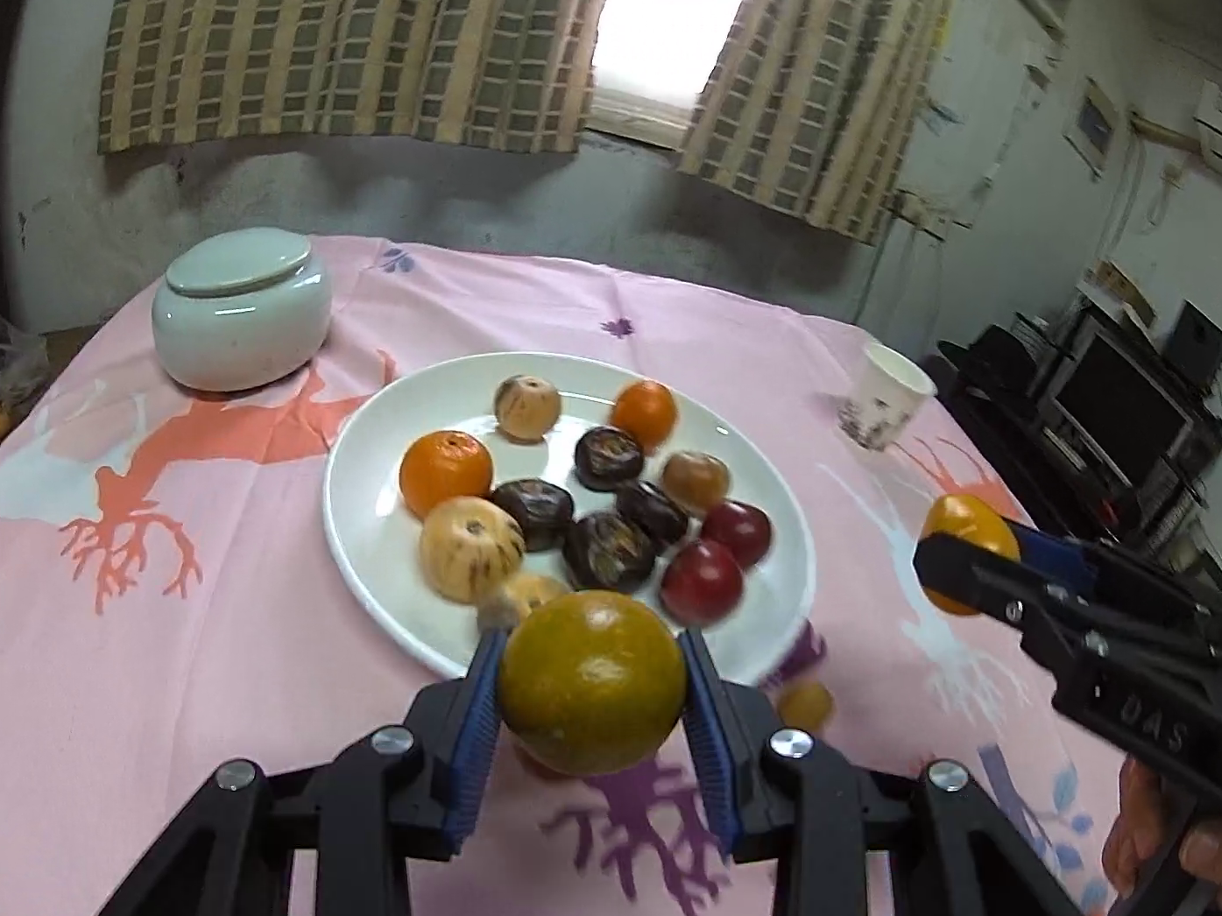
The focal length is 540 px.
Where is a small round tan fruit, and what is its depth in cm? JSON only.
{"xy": [469, 542], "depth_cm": 21.6}
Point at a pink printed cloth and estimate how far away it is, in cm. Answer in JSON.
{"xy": [134, 609], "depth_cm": 17.7}
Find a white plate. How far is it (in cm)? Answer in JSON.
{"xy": [372, 534], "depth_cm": 23.6}
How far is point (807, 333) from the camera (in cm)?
57.4
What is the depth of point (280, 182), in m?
0.730
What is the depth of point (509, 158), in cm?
81.3
